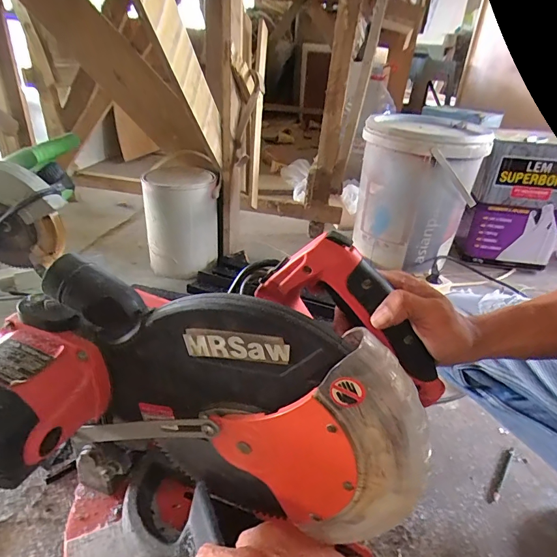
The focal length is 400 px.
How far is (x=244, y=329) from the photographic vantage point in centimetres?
29.5

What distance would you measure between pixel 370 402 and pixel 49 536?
0.435m

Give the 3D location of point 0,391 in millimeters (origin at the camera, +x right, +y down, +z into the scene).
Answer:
(-209, 85, 299)

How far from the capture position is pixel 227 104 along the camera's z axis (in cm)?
82.6

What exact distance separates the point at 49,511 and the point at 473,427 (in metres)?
0.626

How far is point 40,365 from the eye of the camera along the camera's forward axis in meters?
0.327

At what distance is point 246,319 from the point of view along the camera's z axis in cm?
29.1

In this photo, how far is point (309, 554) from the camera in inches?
12.13

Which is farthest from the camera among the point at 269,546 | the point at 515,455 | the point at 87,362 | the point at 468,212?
the point at 468,212

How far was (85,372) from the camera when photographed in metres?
0.342

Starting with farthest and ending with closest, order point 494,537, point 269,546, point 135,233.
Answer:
point 135,233 → point 494,537 → point 269,546

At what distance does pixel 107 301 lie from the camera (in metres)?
0.328

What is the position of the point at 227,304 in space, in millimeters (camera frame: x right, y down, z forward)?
(-38, 19, 295)

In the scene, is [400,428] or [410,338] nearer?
[400,428]

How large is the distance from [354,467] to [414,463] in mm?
44

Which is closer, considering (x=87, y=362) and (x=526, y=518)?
(x=87, y=362)

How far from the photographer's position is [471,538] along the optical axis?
496 mm

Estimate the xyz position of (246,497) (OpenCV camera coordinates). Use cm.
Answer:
(-3.3, 22.9, 41.5)

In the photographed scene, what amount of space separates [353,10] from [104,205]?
917mm

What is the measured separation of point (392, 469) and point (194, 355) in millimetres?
175

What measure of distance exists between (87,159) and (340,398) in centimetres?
158.8

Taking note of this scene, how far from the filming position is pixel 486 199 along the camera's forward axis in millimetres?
1028

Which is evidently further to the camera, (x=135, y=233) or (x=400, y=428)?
(x=135, y=233)
